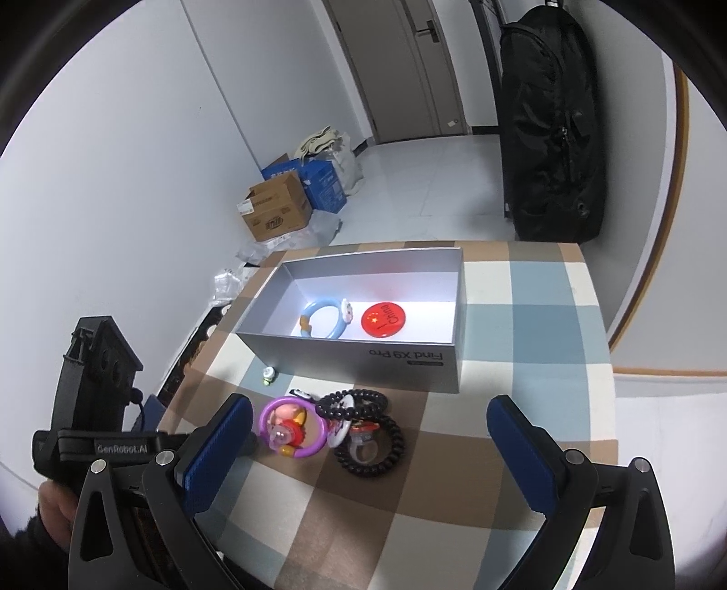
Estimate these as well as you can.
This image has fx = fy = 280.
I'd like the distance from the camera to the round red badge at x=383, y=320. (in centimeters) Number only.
25.9
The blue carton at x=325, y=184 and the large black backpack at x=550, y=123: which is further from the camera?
blue carton
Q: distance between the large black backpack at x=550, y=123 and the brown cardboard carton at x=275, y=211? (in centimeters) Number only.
105.7
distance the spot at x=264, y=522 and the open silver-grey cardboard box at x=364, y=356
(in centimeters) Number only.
15.6
